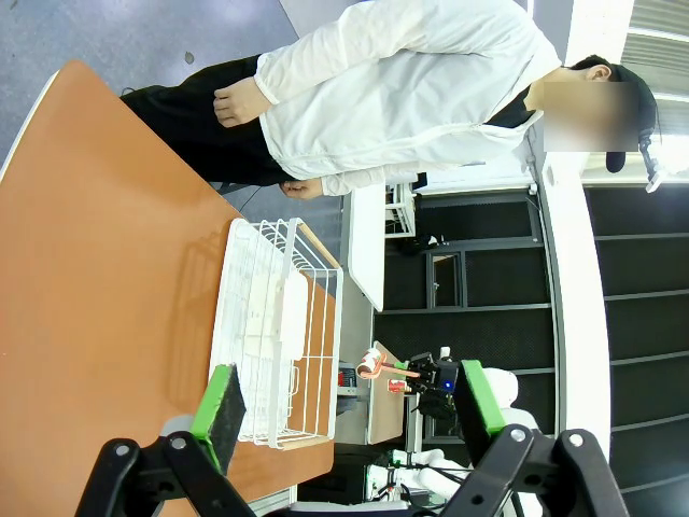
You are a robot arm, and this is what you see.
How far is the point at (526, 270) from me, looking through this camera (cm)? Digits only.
396
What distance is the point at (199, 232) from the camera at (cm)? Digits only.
64
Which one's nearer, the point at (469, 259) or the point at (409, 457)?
point at (409, 457)
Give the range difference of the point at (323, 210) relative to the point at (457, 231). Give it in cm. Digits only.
-125
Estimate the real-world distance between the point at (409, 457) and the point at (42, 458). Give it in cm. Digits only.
265
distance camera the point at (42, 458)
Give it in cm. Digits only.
30
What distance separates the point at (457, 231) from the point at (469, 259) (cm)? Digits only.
38
